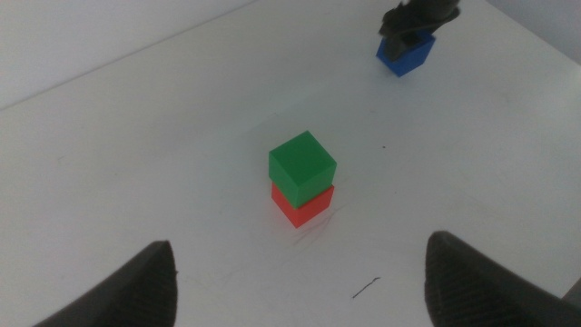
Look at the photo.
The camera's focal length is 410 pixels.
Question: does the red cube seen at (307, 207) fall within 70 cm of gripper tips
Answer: Yes.

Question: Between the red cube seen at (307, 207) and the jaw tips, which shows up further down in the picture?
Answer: The jaw tips.

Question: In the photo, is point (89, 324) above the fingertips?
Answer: No.

